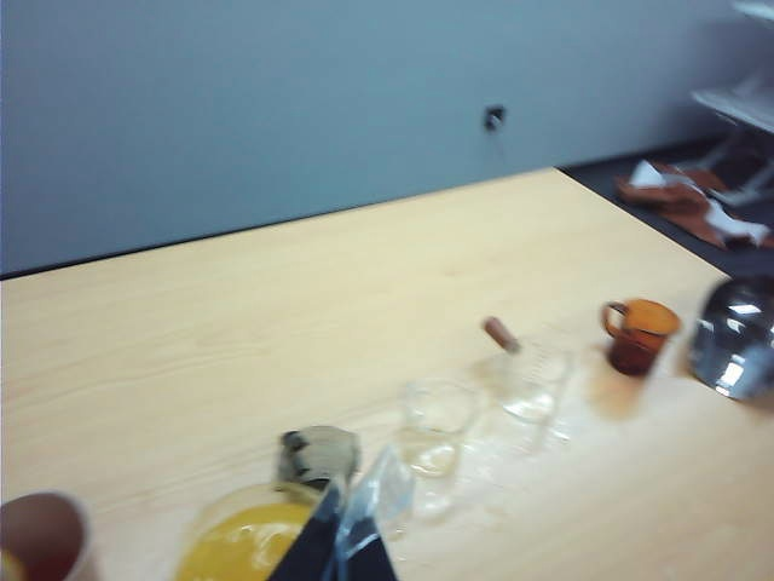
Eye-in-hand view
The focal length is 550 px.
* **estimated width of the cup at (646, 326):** 7.3 cm
